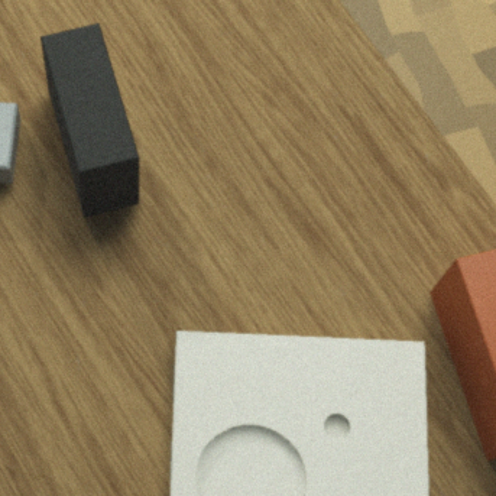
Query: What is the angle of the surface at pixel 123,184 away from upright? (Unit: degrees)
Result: 0
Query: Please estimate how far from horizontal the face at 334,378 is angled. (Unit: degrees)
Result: 0
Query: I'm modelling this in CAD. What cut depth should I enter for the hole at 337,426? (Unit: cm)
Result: 0.5
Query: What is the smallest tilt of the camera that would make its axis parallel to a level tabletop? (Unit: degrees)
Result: 68
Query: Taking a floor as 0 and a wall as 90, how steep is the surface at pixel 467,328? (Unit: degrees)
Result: 90
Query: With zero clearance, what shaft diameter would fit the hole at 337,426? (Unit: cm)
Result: 1.2
